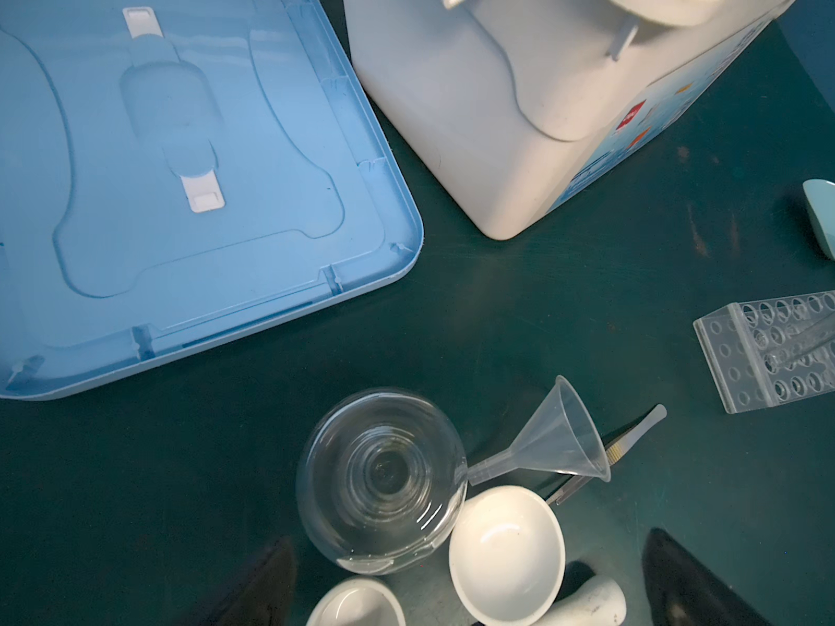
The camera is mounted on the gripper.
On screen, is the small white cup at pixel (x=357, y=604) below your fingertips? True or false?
true
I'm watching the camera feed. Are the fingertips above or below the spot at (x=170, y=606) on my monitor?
above
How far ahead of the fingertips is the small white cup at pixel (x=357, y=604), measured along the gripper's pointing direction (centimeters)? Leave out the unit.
3.3
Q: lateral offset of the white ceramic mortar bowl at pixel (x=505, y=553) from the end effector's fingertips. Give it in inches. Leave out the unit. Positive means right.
0.9
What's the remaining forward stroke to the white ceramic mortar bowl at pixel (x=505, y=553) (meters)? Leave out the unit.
0.062
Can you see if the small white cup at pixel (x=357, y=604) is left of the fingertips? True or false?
true
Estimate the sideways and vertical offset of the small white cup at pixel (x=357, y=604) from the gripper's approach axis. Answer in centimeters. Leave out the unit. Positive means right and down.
[-4.9, 8.9]
